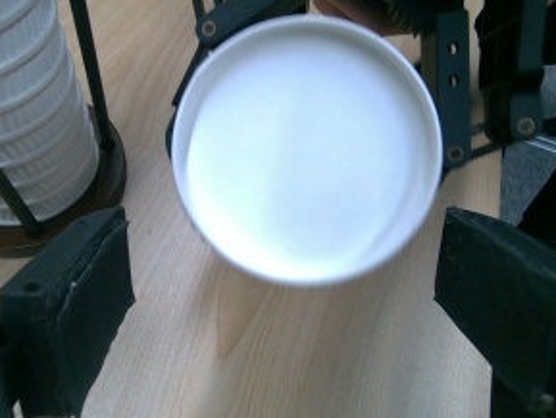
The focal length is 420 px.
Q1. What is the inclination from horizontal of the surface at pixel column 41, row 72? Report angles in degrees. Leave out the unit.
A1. 84

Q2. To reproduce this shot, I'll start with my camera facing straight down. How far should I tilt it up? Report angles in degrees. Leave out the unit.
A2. 34

